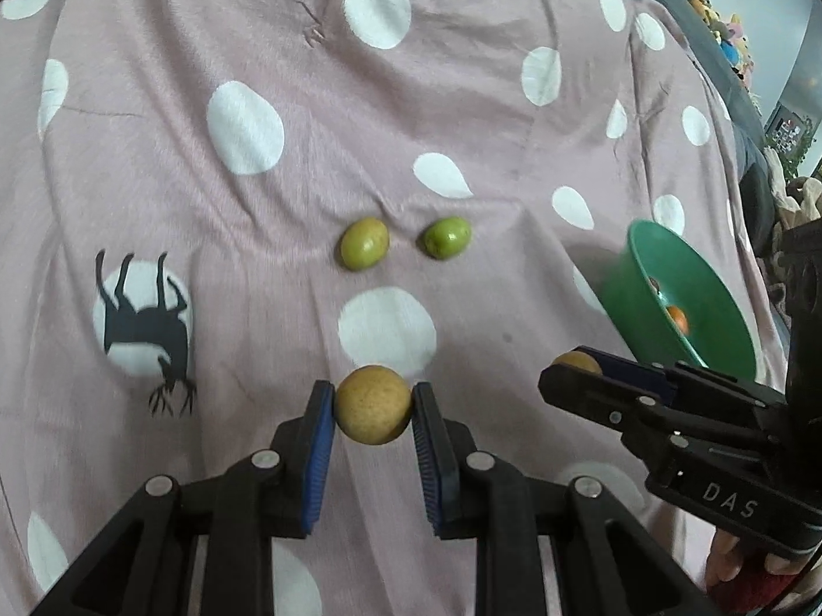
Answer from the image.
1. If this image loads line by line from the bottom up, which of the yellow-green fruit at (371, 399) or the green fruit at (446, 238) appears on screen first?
The yellow-green fruit.
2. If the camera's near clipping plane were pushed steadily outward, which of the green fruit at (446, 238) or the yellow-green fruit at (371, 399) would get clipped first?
The yellow-green fruit.
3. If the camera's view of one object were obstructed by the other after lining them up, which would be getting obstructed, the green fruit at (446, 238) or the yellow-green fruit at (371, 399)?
The green fruit.
